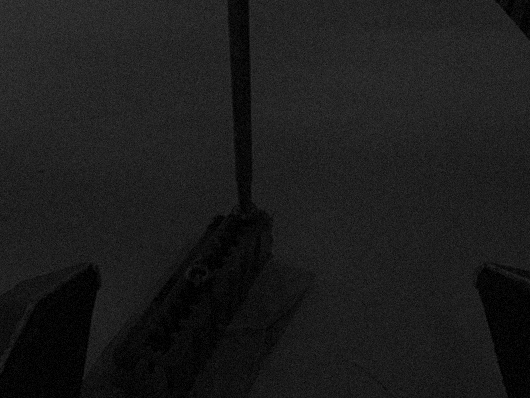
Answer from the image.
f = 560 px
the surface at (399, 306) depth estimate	0.122 m
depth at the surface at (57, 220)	0.143 m
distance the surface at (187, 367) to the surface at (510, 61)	0.192 m
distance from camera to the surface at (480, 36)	0.250 m
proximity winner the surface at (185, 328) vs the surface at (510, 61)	the surface at (185, 328)
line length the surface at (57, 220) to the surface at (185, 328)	0.063 m
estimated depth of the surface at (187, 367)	0.096 m
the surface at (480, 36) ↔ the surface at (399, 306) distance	0.170 m
